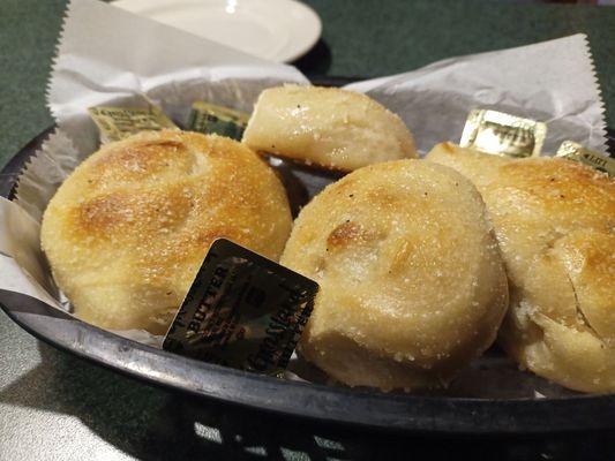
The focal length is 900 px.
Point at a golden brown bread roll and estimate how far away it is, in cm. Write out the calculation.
Location: (157, 224)
Edges: (53, 274), (270, 168)
Apparent size = √((270 − 53)² + (274 − 168)²) = 242 px
Real size ≈ 8.5 cm
Distance from the camera = focal length × real size / apparent size = 900 × 8.5 / 242 = 31.6 cm
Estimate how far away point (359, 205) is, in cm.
30.2
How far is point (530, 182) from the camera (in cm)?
31.3
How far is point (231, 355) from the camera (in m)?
0.293
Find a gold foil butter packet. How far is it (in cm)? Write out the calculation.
Location: (242, 311)
Edges: (167, 332), (316, 292)
Apparent size = √((316 − 167)² + (332 − 292)²) = 154 px
Real size ≈ 5.0 cm
Distance from the camera = focal length × real size / apparent size = 900 × 5.0 / 154 = 29.2 cm
